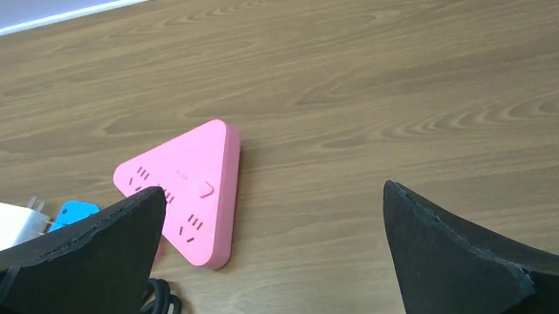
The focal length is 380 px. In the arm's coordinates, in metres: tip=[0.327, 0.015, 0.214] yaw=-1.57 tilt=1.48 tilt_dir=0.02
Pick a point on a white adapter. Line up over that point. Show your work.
White adapter: at (11, 224)
Spot straight below the gripper: (339, 298)
Offset right in the picture ~ -0.324 m
Offset up in the picture ~ 0.081 m
Picture right, in the arm's axes = (cos(yaw), sin(yaw)) = (cos(-1.57), sin(-1.57)) = (0.001, -1.000)
Picture up, in the arm's axes = (-sin(yaw), cos(yaw)) = (1.000, 0.001)
Move = offset right * picture right + offset up * picture up = -0.324 * (0.001, -1.000) + 0.081 * (1.000, 0.001) = (0.081, 0.324) m
New position = tip + move = (0.327, 0.015) + (0.081, 0.324) = (0.408, 0.339) m
Length of the move = sqrt(0.081**2 + 0.324**2) = 0.334 m
Lined up before moving (within 0.02 m)? 0.334 >= 0.02, so no
